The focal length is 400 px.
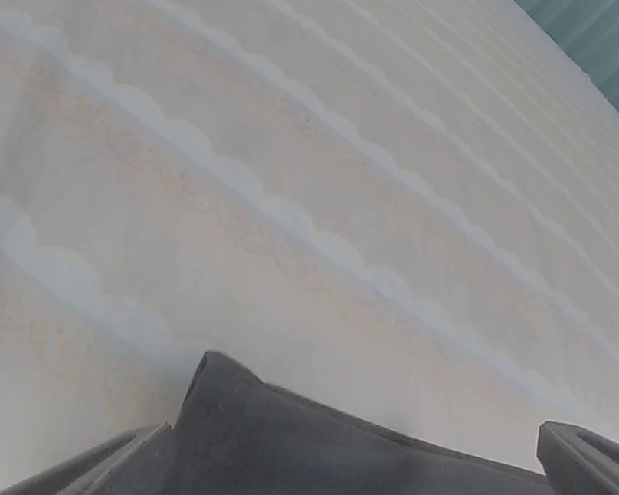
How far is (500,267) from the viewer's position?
242 millimetres

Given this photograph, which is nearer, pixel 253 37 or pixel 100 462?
pixel 100 462

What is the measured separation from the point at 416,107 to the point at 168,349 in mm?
244

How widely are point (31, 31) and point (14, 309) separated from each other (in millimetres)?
137

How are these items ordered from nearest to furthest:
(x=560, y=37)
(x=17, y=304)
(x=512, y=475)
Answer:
1. (x=17, y=304)
2. (x=512, y=475)
3. (x=560, y=37)

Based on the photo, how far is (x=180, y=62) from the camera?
0.194 m

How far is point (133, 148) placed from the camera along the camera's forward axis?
0.160m

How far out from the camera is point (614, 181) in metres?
0.491

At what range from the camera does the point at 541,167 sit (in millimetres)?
356

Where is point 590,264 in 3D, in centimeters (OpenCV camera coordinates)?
(26.0, 1.7, 31.5)

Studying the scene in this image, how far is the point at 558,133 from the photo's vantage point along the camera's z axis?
445 millimetres

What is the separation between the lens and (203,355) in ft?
0.448

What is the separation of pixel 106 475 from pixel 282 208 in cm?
13.3

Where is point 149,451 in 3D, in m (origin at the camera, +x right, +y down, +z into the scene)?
(-0.038, 0.048, 0.086)

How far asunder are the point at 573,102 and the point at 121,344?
2.476ft

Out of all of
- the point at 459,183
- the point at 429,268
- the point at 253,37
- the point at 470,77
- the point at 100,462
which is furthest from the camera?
the point at 470,77

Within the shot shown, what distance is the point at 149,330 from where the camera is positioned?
0.132 m

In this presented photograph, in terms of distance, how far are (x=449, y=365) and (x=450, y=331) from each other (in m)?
0.019

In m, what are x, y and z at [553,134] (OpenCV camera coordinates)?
(0.303, -0.143, 0.430)

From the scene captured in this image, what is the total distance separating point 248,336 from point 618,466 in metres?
0.122

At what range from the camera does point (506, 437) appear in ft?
0.586

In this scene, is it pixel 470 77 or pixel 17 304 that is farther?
pixel 470 77

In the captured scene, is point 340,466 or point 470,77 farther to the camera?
point 470,77
